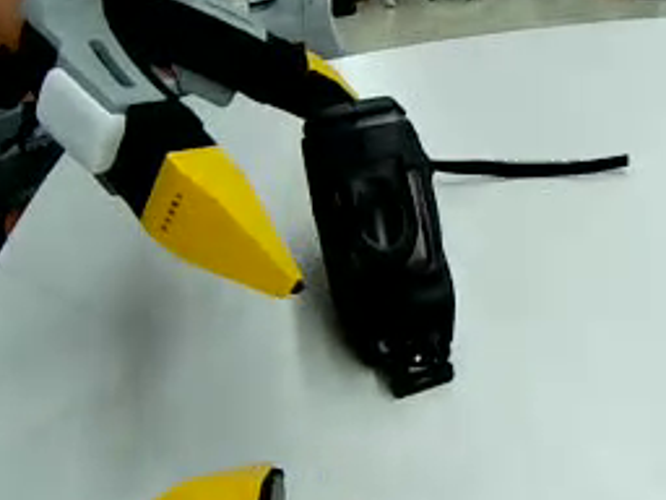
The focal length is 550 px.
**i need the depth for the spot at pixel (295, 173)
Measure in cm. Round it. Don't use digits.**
Thirty-six centimetres

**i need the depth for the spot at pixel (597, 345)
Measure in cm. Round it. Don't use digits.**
Twenty centimetres

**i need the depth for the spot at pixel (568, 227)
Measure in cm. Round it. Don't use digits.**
Twenty-six centimetres

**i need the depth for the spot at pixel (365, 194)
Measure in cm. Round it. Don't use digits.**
Nineteen centimetres

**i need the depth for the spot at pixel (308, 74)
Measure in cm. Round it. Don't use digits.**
Twenty-five centimetres

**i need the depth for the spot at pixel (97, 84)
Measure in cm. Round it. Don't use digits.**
Fourteen centimetres

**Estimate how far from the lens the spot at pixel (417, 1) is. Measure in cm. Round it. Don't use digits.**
Four hundred eight centimetres

